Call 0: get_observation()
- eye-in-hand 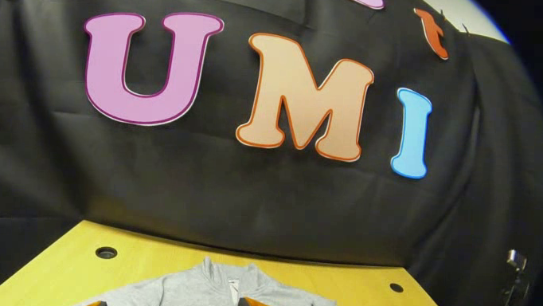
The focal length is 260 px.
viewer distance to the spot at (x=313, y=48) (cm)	59.0
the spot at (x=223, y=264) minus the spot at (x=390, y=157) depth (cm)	-14.1
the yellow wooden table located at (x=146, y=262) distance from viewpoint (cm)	46.1
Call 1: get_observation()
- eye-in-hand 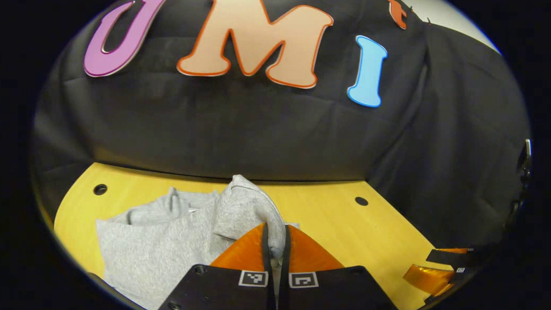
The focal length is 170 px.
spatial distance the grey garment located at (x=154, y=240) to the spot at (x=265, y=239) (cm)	26.4
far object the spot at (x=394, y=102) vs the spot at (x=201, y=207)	spot at (x=394, y=102)
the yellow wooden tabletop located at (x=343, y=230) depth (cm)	37.2
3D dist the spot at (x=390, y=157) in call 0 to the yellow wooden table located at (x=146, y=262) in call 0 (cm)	70.3
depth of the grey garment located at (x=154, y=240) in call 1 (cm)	21.1
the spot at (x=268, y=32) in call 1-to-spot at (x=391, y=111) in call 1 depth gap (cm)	20.2
